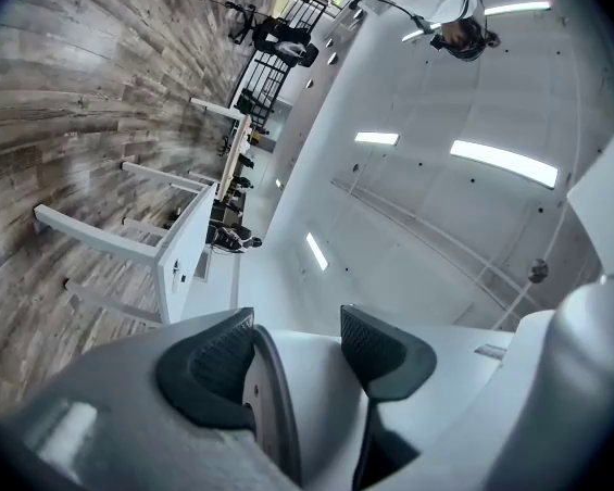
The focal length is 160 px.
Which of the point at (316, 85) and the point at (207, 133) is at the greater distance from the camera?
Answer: the point at (316, 85)
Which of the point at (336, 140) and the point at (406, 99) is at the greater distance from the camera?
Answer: the point at (336, 140)
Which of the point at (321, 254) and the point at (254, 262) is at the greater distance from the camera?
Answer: the point at (254, 262)
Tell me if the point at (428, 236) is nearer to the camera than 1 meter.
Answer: nope
